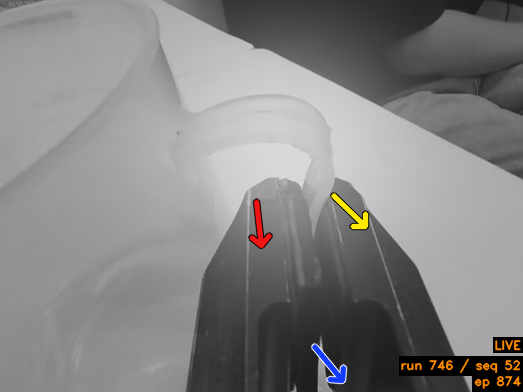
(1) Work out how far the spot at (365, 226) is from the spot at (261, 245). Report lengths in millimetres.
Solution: 19
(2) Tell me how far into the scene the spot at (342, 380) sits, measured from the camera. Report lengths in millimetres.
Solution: 64
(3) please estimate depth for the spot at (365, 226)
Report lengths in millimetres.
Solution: 67
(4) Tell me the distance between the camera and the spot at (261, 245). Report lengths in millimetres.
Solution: 64
